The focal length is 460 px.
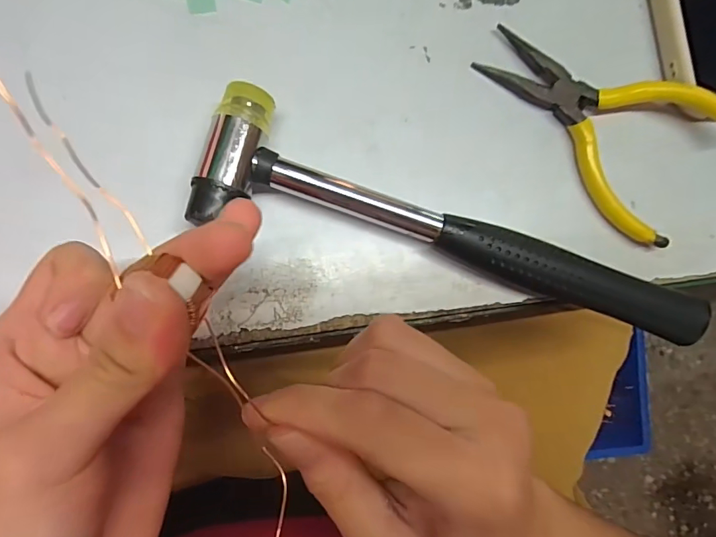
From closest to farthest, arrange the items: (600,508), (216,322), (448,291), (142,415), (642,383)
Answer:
1. (142,415)
2. (216,322)
3. (448,291)
4. (642,383)
5. (600,508)

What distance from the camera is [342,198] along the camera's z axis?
19.9cm

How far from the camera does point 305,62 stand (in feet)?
0.703

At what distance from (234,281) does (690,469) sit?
127.7 centimetres

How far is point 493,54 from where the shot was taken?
230mm

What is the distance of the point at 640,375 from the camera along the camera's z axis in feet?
2.890

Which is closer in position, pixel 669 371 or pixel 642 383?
pixel 642 383

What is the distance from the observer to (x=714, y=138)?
246 mm

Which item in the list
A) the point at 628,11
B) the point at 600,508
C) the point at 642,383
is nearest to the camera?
the point at 628,11

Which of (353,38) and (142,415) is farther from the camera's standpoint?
(353,38)

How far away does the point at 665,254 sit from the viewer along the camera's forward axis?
0.781ft

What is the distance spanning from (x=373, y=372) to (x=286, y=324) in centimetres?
7.4

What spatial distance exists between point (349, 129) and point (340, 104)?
12 millimetres

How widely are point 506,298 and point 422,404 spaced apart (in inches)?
4.00

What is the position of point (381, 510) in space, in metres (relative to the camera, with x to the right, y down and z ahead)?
(0.007, 0.076, 0.141)

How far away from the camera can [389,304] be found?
21.1cm

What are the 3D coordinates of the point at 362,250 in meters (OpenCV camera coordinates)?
(0.001, -0.008, 0.210)

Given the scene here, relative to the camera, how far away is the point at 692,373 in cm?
108.9

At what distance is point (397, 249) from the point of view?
0.214 metres

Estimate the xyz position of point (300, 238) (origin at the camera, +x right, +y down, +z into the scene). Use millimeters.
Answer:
(-27, -13, 205)

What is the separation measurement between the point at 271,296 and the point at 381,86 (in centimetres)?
11.0

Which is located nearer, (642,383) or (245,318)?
(245,318)

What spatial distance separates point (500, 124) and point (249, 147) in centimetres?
11.9
